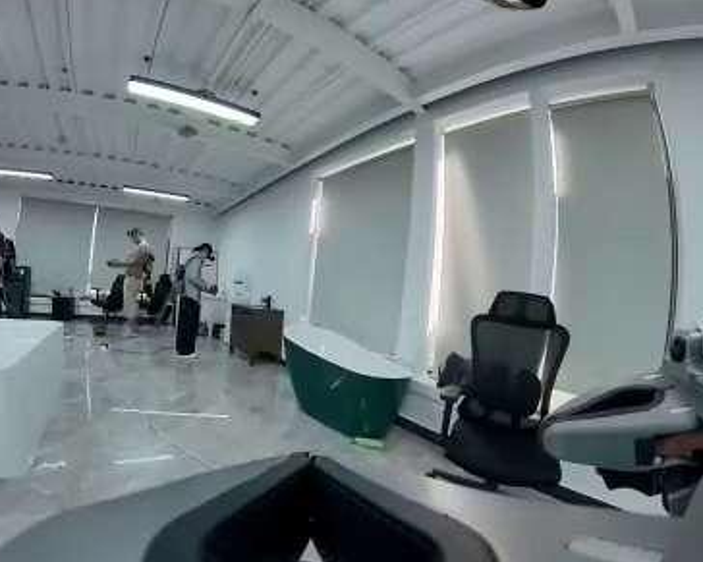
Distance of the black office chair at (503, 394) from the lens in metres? 1.45 m
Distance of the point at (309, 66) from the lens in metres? 2.26 m
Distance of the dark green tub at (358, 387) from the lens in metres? 1.92 m
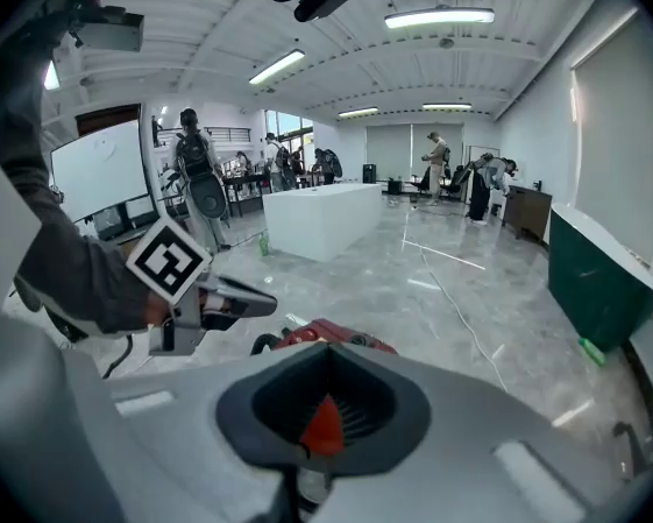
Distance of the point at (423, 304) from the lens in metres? 0.96 m
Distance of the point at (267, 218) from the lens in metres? 1.72 m
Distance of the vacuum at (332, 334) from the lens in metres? 0.34 m
